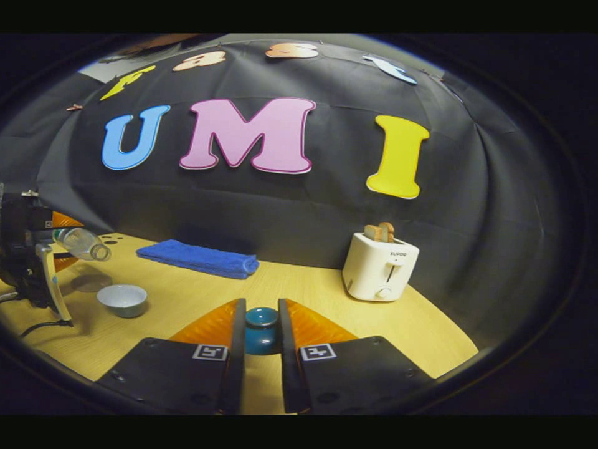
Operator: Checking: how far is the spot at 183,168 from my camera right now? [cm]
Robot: about 44.9 cm
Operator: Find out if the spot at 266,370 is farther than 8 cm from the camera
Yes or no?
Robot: yes
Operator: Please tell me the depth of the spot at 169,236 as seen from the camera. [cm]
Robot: about 52.0 cm
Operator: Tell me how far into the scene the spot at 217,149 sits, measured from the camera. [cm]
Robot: about 44.2 cm
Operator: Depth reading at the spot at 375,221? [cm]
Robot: about 51.5 cm
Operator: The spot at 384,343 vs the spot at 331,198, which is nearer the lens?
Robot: the spot at 384,343
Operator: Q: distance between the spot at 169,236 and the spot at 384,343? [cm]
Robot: about 65.9 cm
